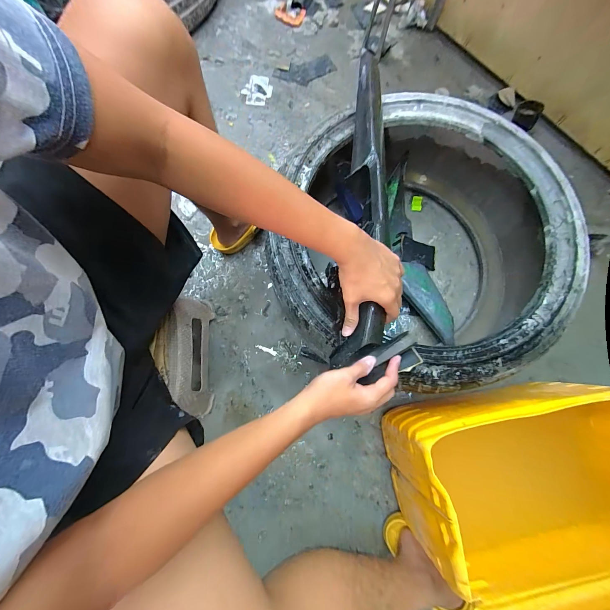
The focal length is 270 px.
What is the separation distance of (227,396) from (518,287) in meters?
0.73

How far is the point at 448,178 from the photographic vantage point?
705 mm

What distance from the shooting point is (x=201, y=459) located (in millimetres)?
295

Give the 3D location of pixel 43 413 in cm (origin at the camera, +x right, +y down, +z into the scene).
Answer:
(-21.7, 9.0, 22.6)

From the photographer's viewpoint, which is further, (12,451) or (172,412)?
(172,412)

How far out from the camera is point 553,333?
43.8cm

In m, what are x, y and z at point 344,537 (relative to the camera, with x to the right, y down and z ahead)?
(0.083, 0.483, 0.565)

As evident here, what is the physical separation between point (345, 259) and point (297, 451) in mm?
471

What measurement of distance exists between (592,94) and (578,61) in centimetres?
9.1

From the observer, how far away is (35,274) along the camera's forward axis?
0.657 feet

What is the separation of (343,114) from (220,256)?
42.1 centimetres

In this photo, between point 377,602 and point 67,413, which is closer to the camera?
point 67,413

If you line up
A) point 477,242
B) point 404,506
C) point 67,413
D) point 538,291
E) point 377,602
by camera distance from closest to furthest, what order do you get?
point 67,413 → point 377,602 → point 538,291 → point 404,506 → point 477,242

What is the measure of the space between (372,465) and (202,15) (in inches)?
52.70

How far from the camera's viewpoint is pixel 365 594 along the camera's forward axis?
15.42 inches

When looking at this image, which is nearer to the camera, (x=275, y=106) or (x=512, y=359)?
(x=512, y=359)

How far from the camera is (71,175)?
0.920 ft

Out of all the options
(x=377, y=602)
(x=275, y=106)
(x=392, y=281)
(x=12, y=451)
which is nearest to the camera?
(x=12, y=451)

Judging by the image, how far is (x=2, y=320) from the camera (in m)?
0.19

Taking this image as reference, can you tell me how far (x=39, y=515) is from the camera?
0.19 meters

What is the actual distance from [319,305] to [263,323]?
0.26 metres

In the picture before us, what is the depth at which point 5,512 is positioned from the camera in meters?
0.18

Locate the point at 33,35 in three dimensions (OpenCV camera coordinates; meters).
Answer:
(-0.151, -0.151, 0.151)
